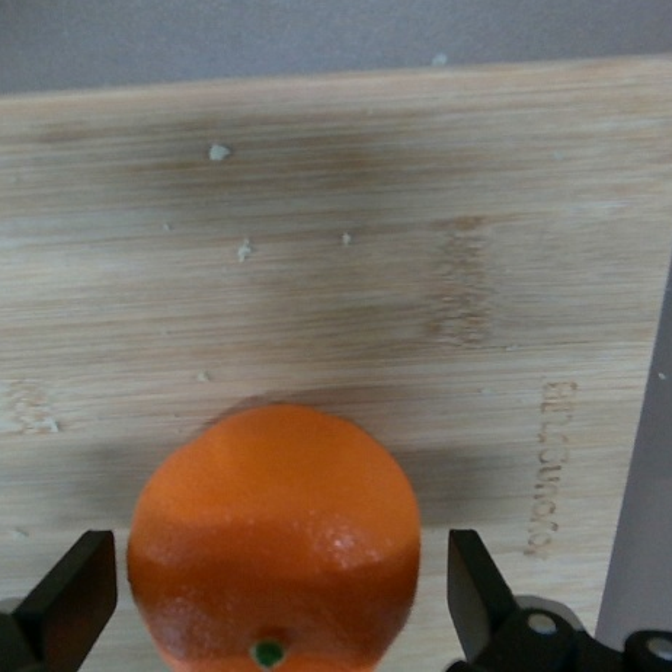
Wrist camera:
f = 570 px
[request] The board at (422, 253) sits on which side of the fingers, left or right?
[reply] Right, as far as I can tell.
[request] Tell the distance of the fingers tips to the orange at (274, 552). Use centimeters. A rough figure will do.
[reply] My estimate: 5 cm.
